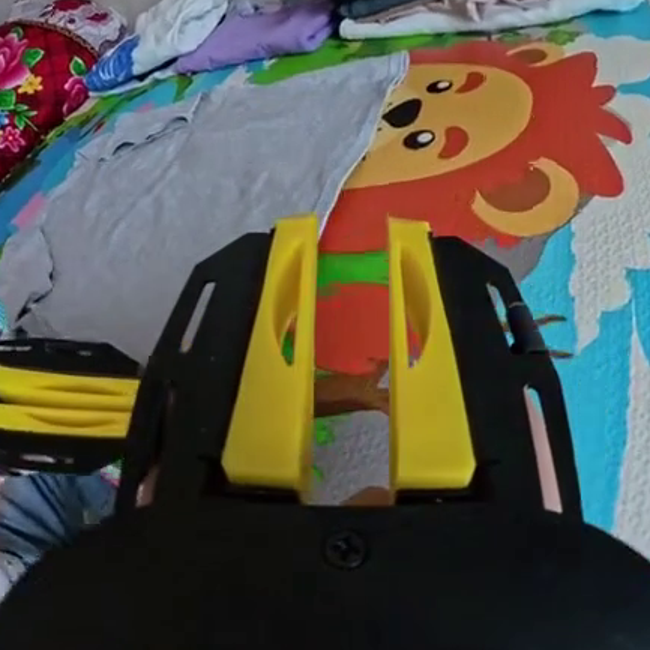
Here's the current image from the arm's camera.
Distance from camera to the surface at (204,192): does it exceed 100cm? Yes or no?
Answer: no
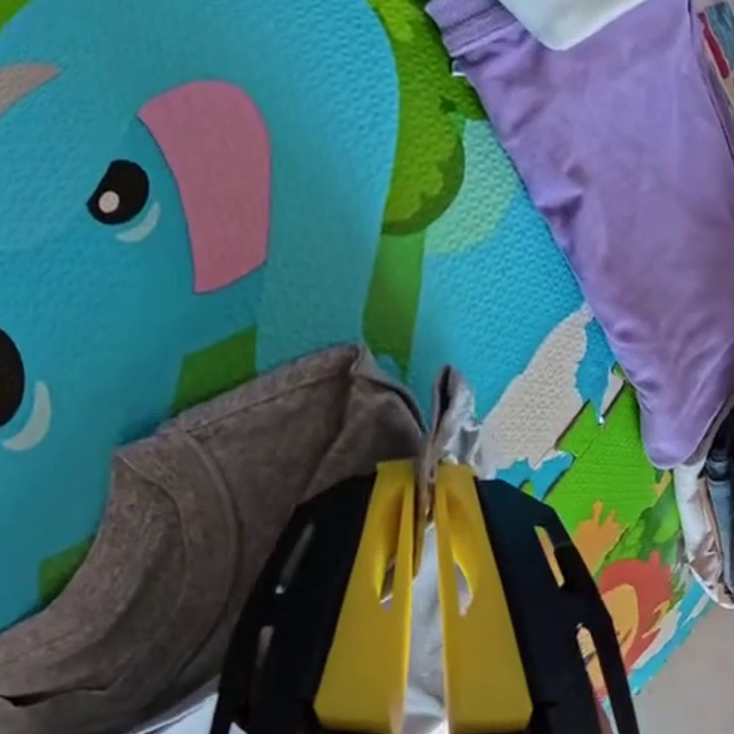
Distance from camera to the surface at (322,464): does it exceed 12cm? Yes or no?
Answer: yes
